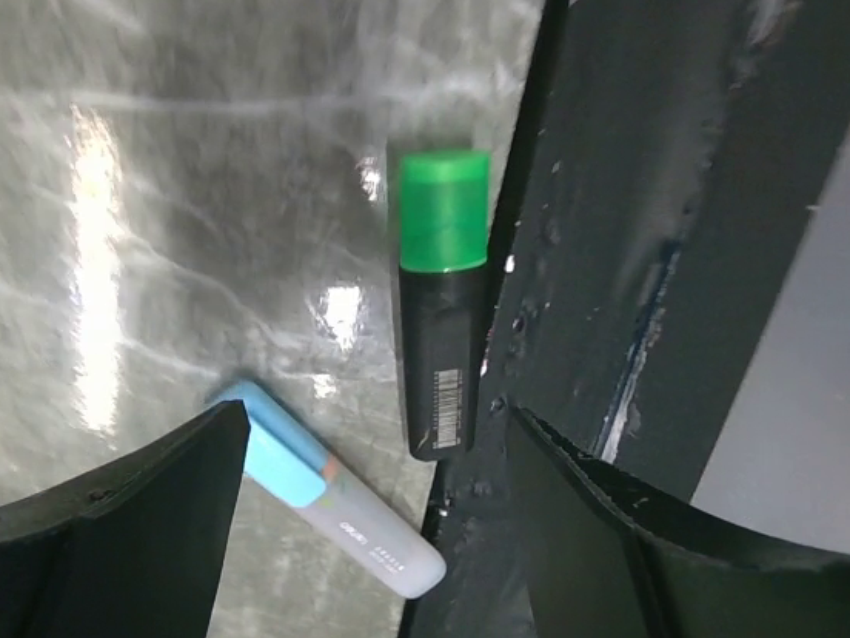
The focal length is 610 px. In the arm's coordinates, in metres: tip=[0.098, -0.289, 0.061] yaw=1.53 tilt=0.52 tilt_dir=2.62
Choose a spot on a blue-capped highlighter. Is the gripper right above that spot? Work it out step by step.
Blue-capped highlighter: pixel (324, 489)
Going straight down, the gripper lands at: (341, 333)
Error right in the picture ≈ -0.011 m
Error up in the picture ≈ -0.049 m
Picture right, in the arm's axes = (cos(yaw), sin(yaw)) = (cos(1.53), sin(1.53)) = (0.041, 0.999)
Picture up, in the arm's axes = (-sin(yaw), cos(yaw)) = (-0.999, 0.041)
Move = error right · picture right + error up · picture up = -0.011 · (0.041, 0.999) + (-0.049) · (-0.999, 0.041) = (0.049, -0.013) m
New position = tip + move = (0.098, -0.289) + (0.049, -0.013) = (0.147, -0.302) m
Length of the move = √(0.049² + (-0.013)²) = 0.051 m
Lined up (within 0.02 m)? 0.051 ≥ 0.02, so no
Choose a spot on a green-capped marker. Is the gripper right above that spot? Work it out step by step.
Green-capped marker: pixel (438, 304)
Going straight down, the gripper lands at: (341, 333)
Error right in the picture ≈ 0.026 m
Error up in the picture ≈ 0.014 m
Picture right, in the arm's axes = (cos(yaw), sin(yaw)) = (cos(1.53), sin(1.53)) = (0.041, 0.999)
Picture up, in the arm's axes = (-sin(yaw), cos(yaw)) = (-0.999, 0.041)
Move = error right · picture right + error up · picture up = 0.026 · (0.041, 0.999) + 0.014 · (-0.999, 0.041) = (-0.013, 0.027) m
New position = tip + move = (0.098, -0.289) + (-0.013, 0.027) = (0.085, -0.262) m
Length of the move = √((-0.013)² + 0.027²) = 0.030 m
Lined up (within 0.02 m)? 0.030 ≥ 0.02, so no
